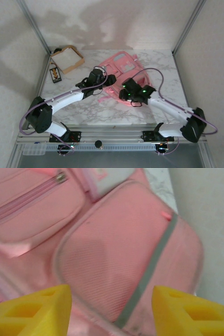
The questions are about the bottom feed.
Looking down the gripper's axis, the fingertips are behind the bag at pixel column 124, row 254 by 9.9 centimeters.
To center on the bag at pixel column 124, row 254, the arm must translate right.
